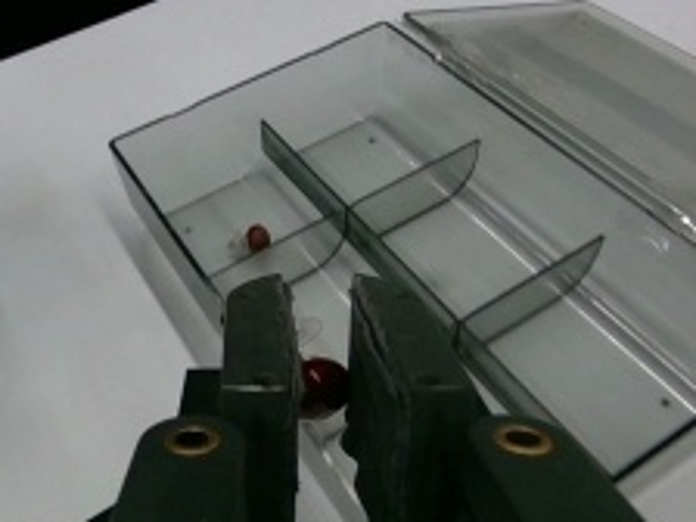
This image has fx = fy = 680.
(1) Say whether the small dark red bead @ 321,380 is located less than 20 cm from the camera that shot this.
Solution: Yes
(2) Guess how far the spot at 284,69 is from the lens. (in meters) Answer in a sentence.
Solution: The z-distance from the camera to the spot at 284,69 is 0.258 m.
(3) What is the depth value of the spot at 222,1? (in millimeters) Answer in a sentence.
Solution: Along the camera's viewing axis, the spot at 222,1 is 374 mm out.
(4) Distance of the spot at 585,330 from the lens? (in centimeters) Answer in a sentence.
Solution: The estimated depth of the spot at 585,330 from the camera is 23.3 cm.
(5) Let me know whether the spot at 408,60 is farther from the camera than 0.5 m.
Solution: No
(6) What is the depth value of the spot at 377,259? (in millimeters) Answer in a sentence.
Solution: The spot at 377,259 appears at a camera distance of 239 mm.
